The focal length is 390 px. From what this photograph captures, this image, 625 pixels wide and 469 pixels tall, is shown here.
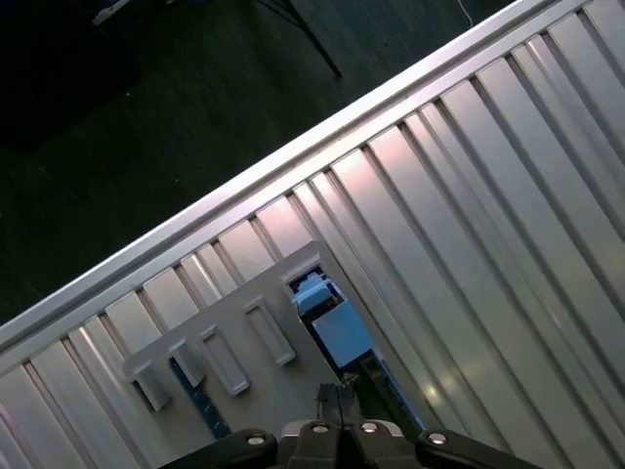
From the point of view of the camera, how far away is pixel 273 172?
347 millimetres

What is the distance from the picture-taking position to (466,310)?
0.35 meters

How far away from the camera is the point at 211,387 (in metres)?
0.33

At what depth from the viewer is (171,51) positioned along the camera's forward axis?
1167mm

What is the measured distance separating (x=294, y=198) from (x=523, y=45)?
0.26m

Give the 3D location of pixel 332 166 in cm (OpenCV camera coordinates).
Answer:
(1.8, -6.5, 34.8)

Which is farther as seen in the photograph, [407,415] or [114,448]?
[114,448]

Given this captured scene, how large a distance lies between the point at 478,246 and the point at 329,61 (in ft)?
3.21

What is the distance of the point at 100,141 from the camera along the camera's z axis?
3.777 ft

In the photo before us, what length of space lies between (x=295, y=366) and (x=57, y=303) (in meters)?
0.22

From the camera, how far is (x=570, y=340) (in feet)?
1.14

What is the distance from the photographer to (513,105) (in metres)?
0.35

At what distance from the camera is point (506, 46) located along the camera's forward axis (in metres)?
0.35

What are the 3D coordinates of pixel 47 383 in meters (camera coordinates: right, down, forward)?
(-0.234, 0.127, 0.336)

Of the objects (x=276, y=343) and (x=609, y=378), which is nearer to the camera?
(x=276, y=343)

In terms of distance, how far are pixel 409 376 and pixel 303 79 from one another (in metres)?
1.03

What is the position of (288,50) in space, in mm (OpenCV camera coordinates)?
(-73, -576, 1174)

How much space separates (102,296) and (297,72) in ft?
3.31

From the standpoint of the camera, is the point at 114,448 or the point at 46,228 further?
the point at 46,228

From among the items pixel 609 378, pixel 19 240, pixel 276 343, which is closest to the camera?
pixel 276 343

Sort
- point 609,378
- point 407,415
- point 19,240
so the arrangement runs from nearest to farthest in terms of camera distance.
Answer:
point 407,415
point 609,378
point 19,240

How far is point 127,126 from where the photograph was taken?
3.789 ft

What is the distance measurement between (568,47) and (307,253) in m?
0.31
